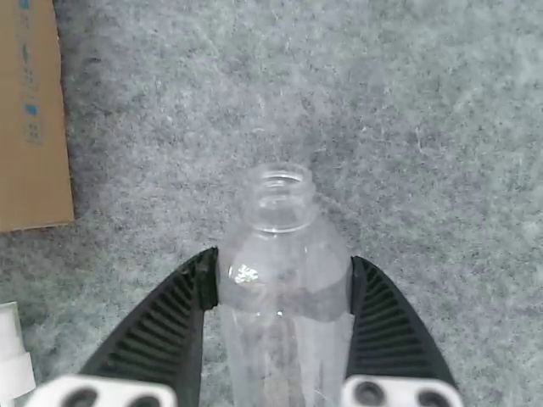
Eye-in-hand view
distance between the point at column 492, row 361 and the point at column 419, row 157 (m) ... 0.12
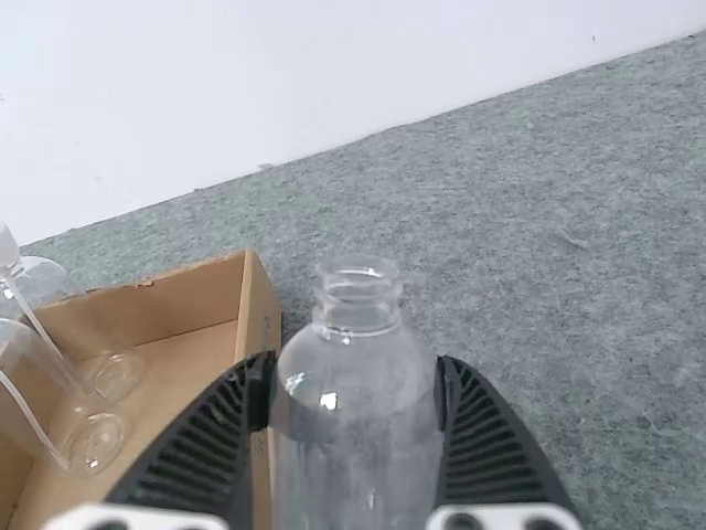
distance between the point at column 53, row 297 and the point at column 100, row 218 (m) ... 0.24
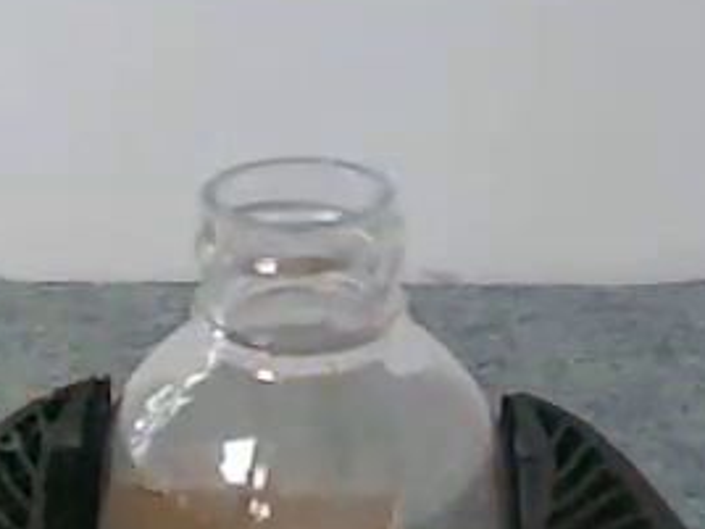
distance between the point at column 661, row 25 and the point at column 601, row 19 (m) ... 0.02
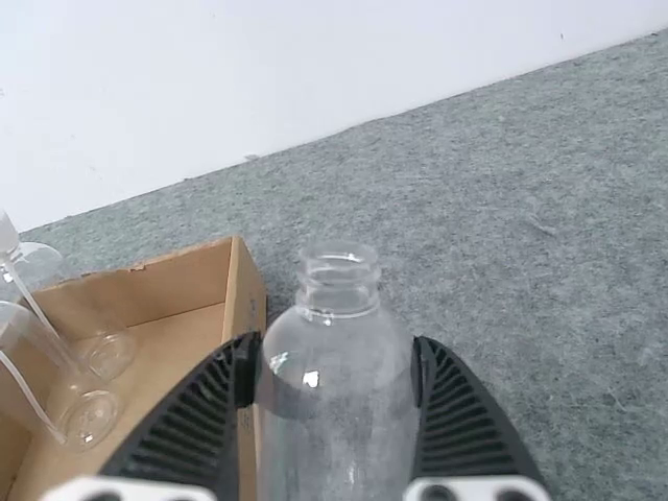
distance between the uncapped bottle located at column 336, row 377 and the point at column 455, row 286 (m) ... 0.20
